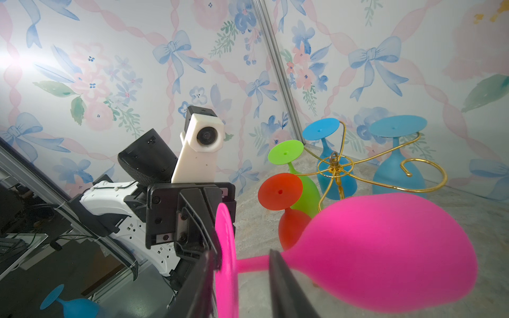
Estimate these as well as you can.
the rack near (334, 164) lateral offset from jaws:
Right: 6.5 inches
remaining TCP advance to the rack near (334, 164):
8.1 inches
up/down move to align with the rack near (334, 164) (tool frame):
Down: 2.3 inches
